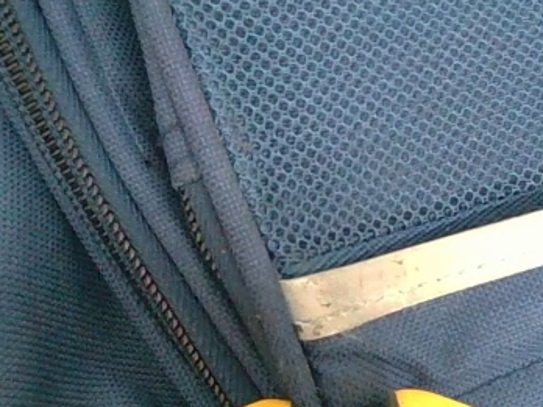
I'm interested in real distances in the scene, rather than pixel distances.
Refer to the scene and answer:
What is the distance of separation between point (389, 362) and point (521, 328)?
2.7cm

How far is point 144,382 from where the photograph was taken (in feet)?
0.380

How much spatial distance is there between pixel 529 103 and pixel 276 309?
56mm

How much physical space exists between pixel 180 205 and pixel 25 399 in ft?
0.141

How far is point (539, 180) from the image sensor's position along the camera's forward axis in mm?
101

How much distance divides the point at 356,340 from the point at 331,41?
49 mm

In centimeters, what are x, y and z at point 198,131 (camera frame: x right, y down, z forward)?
(-1.1, -1.1, 9.5)

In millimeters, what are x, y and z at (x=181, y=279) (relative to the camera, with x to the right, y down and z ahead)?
(-15, 13, 106)

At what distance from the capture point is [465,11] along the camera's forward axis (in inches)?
4.11

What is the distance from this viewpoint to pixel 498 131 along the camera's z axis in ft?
0.333

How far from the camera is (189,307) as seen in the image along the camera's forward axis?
10.6 cm

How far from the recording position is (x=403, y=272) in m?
0.098

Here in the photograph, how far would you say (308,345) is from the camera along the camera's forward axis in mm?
96

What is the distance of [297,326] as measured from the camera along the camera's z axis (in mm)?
96

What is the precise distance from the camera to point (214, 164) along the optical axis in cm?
9.5

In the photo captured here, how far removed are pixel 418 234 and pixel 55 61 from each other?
0.221 feet

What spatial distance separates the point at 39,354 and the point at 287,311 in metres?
0.047

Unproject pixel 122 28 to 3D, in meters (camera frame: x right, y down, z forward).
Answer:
(-0.025, -0.030, 0.107)
